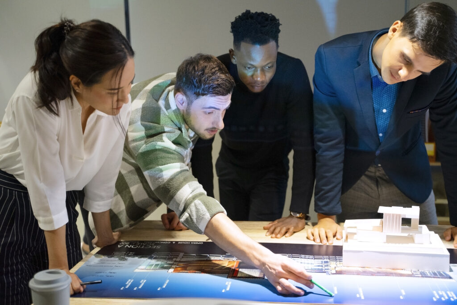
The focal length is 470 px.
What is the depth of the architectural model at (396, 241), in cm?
133.7
